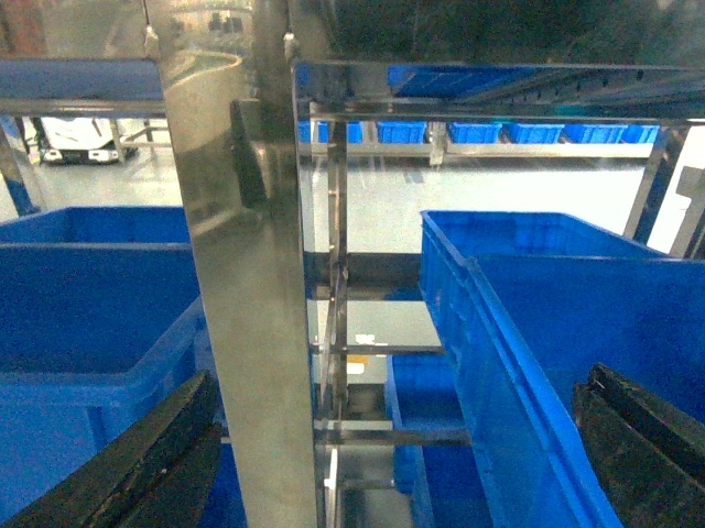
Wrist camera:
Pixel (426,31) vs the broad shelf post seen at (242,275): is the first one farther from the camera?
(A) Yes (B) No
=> B
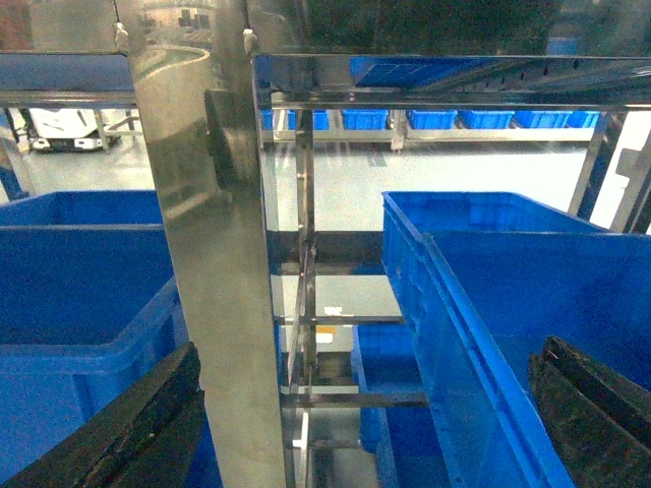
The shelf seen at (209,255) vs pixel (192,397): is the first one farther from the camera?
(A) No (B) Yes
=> B
